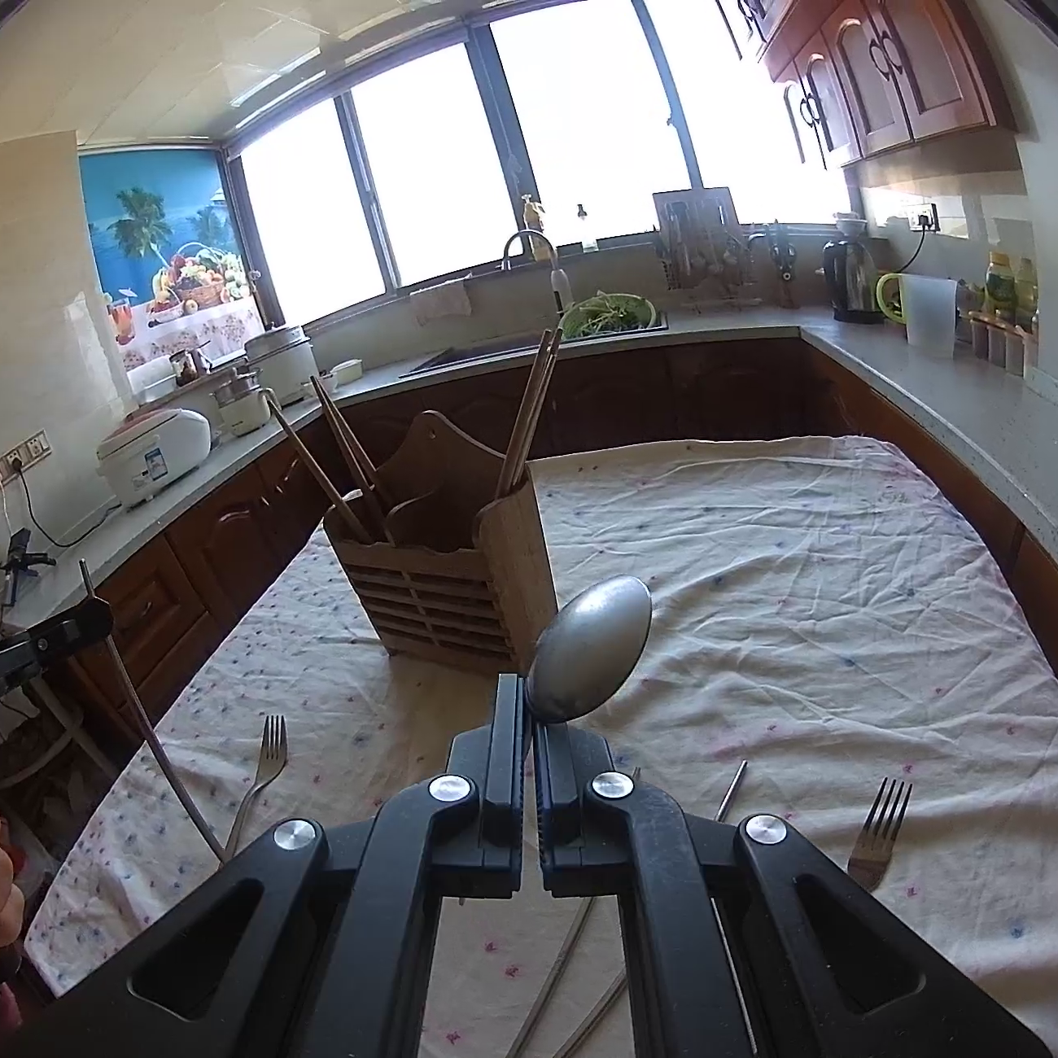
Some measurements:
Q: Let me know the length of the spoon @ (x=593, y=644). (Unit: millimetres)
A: 37 mm.
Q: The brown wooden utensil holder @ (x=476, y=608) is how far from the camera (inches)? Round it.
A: 13 in.
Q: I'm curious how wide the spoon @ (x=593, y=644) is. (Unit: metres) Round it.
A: 0.02 m.
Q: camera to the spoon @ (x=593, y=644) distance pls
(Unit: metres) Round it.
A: 0.10 m.
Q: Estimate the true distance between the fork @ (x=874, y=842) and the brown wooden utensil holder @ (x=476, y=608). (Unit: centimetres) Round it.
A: 28 cm.
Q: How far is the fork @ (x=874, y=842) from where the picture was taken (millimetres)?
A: 182 mm.
